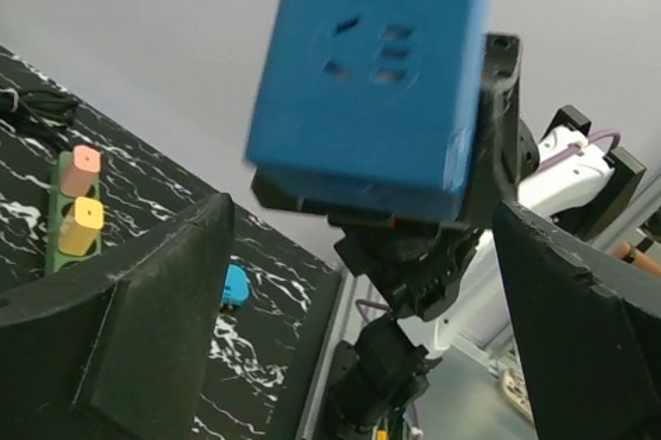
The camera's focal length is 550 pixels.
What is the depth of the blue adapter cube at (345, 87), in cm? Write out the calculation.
Real span ≈ 5.8 cm
Opposite edges: (262, 77), (477, 105)
Apparent span = √((477 - 262)² + (105 - 77)²) = 217 px
Distance = focal length × real span / apparent span = 550 × 5.8 / 217 = 14.7 cm
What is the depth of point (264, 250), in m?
0.81
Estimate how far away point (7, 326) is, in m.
0.06
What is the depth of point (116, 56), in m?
0.86
